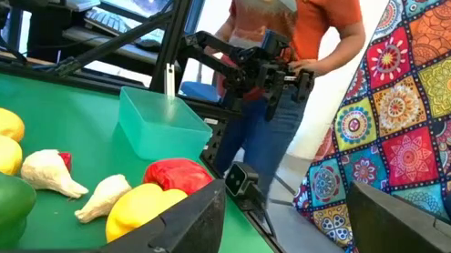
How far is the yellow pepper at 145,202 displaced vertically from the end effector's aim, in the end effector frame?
Go 0.10 meters down.
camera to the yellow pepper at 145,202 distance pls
Roughly 0.29 meters.
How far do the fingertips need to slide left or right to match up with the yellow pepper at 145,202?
Close to 0.12 meters to the left.
